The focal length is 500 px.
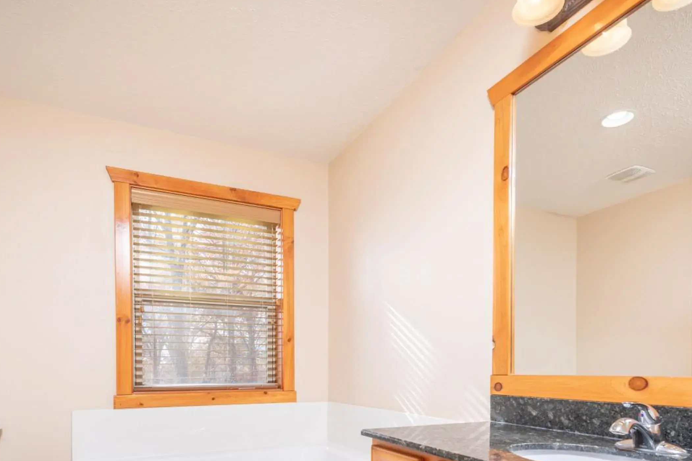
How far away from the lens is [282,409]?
305 centimetres

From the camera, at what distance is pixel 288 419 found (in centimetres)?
306

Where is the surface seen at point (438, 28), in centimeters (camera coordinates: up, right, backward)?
(83, 38, -211)

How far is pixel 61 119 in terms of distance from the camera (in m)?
2.77

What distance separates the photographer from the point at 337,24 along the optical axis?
2.09 metres

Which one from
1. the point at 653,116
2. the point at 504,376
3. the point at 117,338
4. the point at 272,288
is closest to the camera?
the point at 653,116

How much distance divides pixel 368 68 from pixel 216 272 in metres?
1.52

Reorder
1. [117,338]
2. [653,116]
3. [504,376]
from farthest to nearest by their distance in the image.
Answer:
[117,338]
[504,376]
[653,116]

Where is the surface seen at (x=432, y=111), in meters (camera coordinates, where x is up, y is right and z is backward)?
(0.54, 0.39, -2.32)

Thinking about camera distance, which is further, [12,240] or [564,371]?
[12,240]

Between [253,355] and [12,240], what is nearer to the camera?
[12,240]

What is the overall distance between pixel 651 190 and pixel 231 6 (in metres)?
1.60

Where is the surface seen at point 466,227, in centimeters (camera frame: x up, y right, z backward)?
(1, 48, -202)

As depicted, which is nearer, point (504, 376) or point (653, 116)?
point (653, 116)

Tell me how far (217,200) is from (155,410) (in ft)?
4.21

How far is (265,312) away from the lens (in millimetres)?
3184

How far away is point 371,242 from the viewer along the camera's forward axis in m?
2.82

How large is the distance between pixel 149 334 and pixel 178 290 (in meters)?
0.29

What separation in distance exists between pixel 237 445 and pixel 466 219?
1.93 m

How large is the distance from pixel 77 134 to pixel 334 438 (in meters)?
2.34

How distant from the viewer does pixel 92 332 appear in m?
2.68

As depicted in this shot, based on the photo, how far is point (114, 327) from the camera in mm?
2729

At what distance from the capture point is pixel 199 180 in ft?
10.1
